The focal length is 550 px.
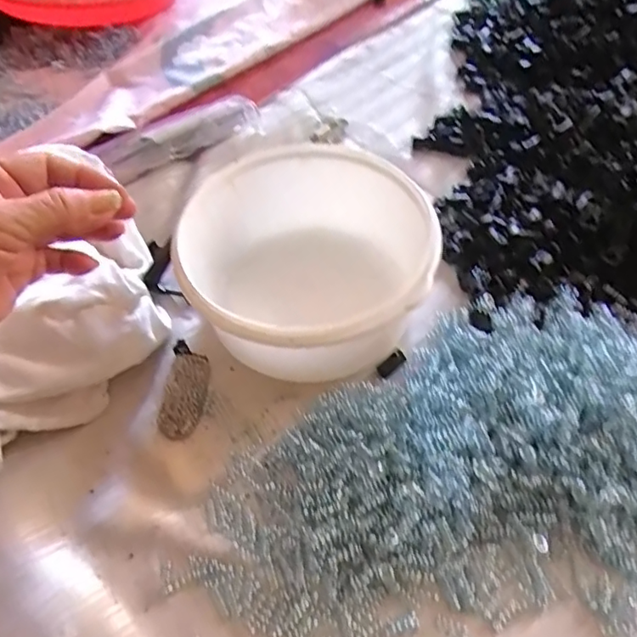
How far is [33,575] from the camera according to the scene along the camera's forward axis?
11.39 inches

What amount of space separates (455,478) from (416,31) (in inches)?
19.67

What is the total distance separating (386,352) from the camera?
0.351 meters

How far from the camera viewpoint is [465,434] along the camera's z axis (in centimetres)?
30.6

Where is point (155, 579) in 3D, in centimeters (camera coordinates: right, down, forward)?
(-8.7, 14.0, 29.4)

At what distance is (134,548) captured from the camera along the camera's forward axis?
0.304 metres

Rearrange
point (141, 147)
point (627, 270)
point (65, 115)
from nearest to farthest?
point (627, 270) → point (141, 147) → point (65, 115)

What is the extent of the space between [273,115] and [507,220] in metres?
0.232

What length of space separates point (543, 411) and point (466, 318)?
0.083 metres

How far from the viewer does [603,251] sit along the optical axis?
0.375 metres

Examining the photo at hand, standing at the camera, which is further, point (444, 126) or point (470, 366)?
point (444, 126)

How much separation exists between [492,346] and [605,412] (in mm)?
70

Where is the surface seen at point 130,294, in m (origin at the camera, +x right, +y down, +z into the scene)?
(-0.119, -0.015, 0.349)

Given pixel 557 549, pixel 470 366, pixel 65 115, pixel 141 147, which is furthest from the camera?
pixel 65 115

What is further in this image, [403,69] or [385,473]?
[403,69]

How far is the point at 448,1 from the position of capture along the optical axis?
2.075 feet

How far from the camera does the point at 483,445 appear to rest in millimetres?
302

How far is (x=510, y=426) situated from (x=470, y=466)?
1.28 inches

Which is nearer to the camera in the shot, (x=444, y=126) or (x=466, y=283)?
(x=466, y=283)

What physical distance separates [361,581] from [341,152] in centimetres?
27.5

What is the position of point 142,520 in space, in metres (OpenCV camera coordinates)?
(-0.100, 0.114, 0.311)

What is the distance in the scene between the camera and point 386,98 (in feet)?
1.743

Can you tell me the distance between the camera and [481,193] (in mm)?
426
